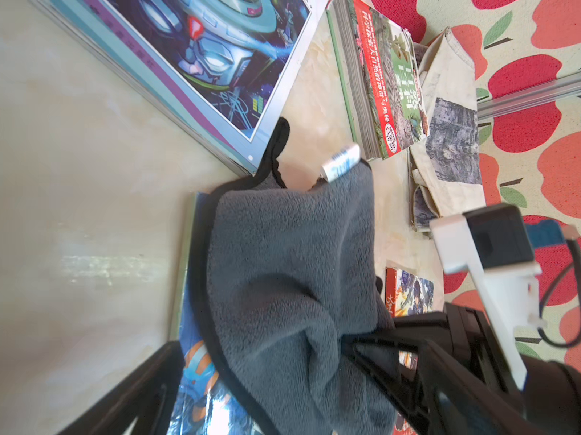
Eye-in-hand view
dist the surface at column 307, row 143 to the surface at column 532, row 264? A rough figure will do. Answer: I'd say 0.18 m.
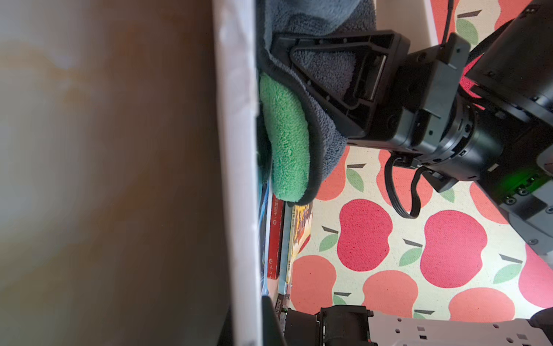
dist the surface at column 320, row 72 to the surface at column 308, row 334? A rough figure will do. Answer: I'd say 0.38 m.
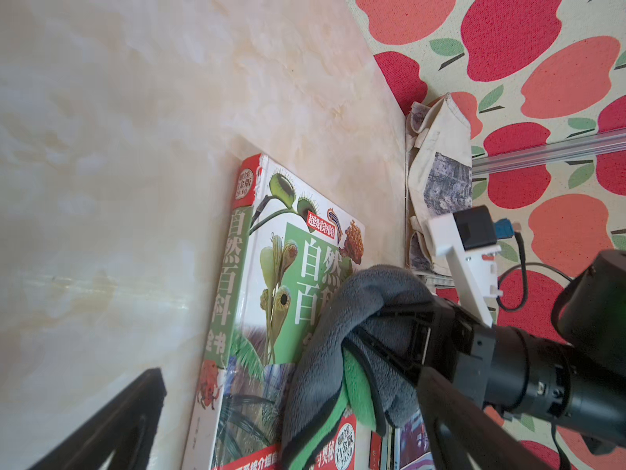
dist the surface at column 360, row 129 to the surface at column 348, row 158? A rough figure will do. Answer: I'd say 0.07 m.
